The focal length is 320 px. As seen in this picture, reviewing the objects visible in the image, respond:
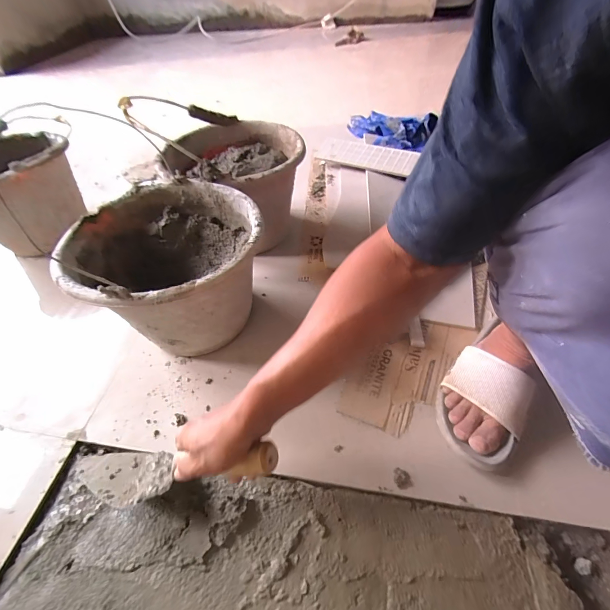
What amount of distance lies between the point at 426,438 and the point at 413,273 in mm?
287

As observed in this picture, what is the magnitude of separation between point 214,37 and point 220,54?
34.6cm

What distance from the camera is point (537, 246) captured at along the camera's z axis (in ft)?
0.646

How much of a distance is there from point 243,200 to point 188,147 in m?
0.317

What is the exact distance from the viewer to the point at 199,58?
193.9 cm

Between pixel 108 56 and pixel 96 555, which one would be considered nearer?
pixel 96 555

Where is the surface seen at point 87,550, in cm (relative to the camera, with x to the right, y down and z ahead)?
(-26.2, 29.5, 38.4)

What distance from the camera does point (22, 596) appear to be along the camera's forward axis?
36.1 centimetres

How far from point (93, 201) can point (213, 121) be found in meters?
0.555

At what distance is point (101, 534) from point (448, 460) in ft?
1.477

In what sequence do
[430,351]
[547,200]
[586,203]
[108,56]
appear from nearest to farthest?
[586,203], [547,200], [430,351], [108,56]

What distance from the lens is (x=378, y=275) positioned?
0.864 ft

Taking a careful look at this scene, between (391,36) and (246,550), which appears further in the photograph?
(391,36)

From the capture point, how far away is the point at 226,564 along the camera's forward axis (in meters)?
0.369

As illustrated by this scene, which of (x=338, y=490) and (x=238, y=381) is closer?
(x=338, y=490)

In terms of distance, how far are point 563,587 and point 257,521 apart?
339 mm

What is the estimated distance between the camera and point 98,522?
40.3 centimetres

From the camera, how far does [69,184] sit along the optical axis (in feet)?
2.421

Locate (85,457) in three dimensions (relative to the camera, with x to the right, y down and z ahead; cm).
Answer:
(-30.8, 21.4, 44.6)

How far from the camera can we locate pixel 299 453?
436mm

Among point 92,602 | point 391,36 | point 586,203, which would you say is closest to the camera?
point 586,203

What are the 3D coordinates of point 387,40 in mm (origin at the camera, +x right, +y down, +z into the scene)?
(466, -1492, 1797)

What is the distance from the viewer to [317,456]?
0.435 meters
